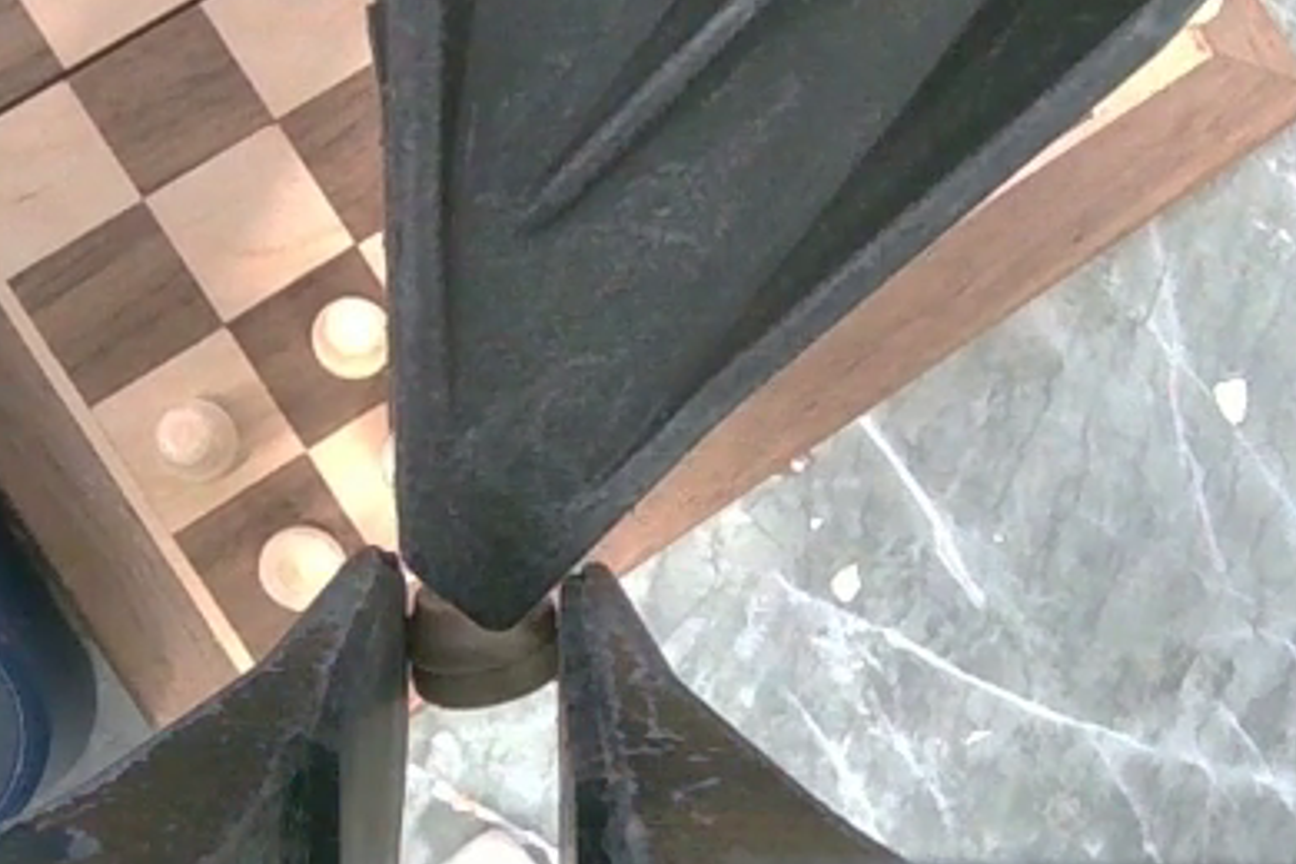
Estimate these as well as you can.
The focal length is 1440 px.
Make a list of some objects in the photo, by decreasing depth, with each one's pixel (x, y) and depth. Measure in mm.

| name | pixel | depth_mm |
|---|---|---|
| light wooden chess piece | [297, 563] | 281 |
| light wooden chess piece | [194, 440] | 279 |

